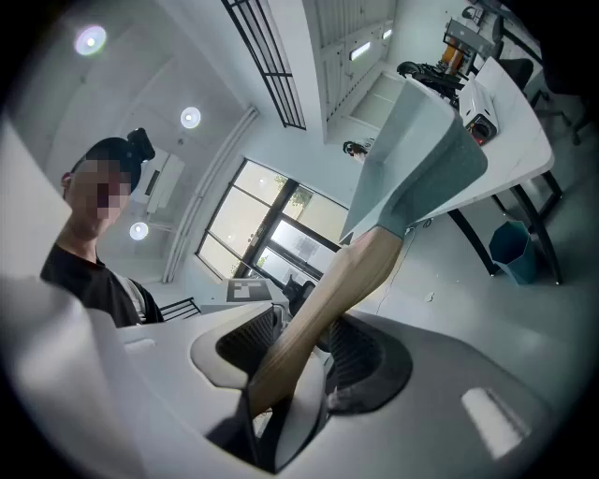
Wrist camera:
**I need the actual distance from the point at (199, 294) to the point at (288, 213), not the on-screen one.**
12.2 feet.

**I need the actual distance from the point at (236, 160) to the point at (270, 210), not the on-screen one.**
6.3 feet.

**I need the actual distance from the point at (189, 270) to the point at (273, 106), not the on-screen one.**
17.7 feet.

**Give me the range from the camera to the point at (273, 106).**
9.3 feet.

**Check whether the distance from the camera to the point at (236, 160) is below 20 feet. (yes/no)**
Yes.

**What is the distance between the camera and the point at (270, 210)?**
11.8 feet.

